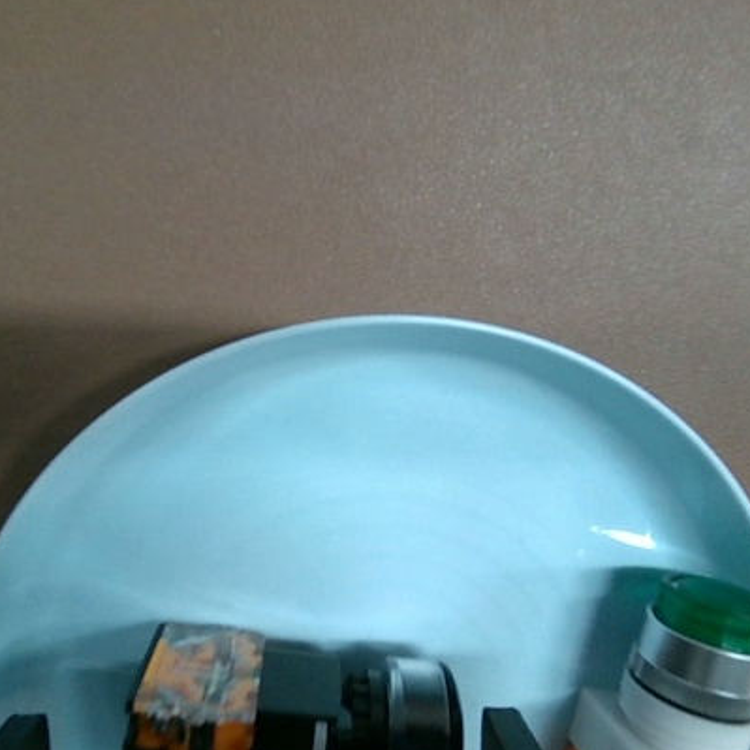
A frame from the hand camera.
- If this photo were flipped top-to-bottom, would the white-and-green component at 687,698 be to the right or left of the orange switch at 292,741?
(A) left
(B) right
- (B) right
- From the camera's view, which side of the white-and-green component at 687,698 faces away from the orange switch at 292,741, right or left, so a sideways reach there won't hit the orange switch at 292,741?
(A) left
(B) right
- (B) right
